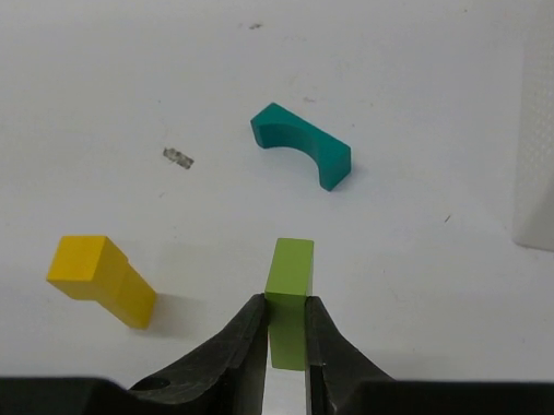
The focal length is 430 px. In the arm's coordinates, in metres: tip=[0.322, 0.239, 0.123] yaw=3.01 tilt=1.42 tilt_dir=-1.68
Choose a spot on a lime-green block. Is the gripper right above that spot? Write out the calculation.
Lime-green block: pixel (289, 285)
Spot straight below the gripper: (285, 307)
Gap right in the image ≈ 0.004 m
Gap up in the image ≈ 0.001 m
Image right, in the arm's axes = (cos(yaw), sin(yaw)) = (cos(3.01), sin(3.01)) = (-0.991, 0.131)
Image up, in the arm's axes = (-sin(yaw), cos(yaw)) = (-0.131, -0.991)
Move = gap right × image right + gap up × image up = 0.004 × (-0.991, 0.131) + 0.001 × (-0.131, -0.991) = (-0.004, 0.000) m
Target = tip + move = (0.322, 0.239) + (-0.004, 0.000) = (0.318, 0.239) m
Distance to move = √((-0.004)² + 0.000²) = 0.004 m
Lined up (within 0.02 m)? 0.004 < 0.02, so yes
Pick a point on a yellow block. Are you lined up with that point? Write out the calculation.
Yellow block: pixel (90, 269)
Spot straight below the gripper: (285, 307)
Gap right in the image ≈ -0.100 m
Gap up in the image ≈ 0.036 m
Image right, in the arm's axes = (cos(yaw), sin(yaw)) = (cos(3.01), sin(3.01)) = (-0.991, 0.131)
Image up, in the arm's axes = (-sin(yaw), cos(yaw)) = (-0.131, -0.991)
Move = gap right × image right + gap up × image up = -0.100 × (-0.991, 0.131) + 0.036 × (-0.131, -0.991) = (0.094, -0.049) m
Target = tip + move = (0.322, 0.239) + (0.094, -0.049) = (0.416, 0.190) m
Distance to move = √(0.094² + (-0.049)²) = 0.106 m
Lined up (within 0.02 m)? 0.106 ≥ 0.02, so no
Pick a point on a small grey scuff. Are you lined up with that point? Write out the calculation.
Small grey scuff: pixel (173, 154)
Spot straight below the gripper: (285, 307)
Gap right in the image ≈ -0.111 m
Gap up in the image ≈ 0.177 m
Image right, in the arm's axes = (cos(yaw), sin(yaw)) = (cos(3.01), sin(3.01)) = (-0.991, 0.131)
Image up, in the arm's axes = (-sin(yaw), cos(yaw)) = (-0.131, -0.991)
Move = gap right × image right + gap up × image up = -0.111 × (-0.991, 0.131) + 0.177 × (-0.131, -0.991) = (0.087, -0.190) m
Target = tip + move = (0.322, 0.239) + (0.087, -0.190) = (0.409, 0.049) m
Distance to move = √(0.087² + (-0.190)²) = 0.209 m
Lined up (within 0.02 m)? 0.209 ≥ 0.02, so no
